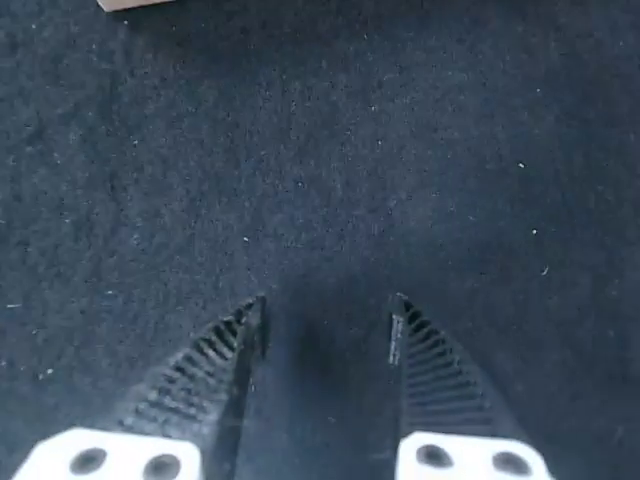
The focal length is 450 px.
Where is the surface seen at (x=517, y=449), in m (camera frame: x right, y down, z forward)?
(0.034, 0.036, 0.076)

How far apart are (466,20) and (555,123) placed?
0.149 ft

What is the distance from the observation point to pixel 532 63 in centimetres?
15.2

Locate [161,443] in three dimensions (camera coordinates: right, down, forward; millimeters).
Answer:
(-26, 35, 77)

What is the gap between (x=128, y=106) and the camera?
0.152m

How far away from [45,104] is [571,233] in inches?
7.04

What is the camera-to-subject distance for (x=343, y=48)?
15.4 centimetres

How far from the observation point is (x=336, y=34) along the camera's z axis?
15.3cm

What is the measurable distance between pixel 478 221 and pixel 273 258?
70 mm

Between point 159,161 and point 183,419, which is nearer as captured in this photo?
point 183,419

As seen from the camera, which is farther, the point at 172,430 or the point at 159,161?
the point at 159,161

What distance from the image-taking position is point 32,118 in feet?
0.494

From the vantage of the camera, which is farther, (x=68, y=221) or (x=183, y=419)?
(x=68, y=221)

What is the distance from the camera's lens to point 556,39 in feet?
0.495

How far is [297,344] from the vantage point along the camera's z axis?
13.8 cm

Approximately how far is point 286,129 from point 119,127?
0.056 m

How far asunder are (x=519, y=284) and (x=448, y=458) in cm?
9.0

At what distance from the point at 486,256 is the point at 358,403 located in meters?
0.064

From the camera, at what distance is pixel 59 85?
0.152 m

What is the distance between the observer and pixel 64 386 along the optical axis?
0.131m

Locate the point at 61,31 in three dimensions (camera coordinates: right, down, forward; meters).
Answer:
(-0.084, -0.068, 0.152)
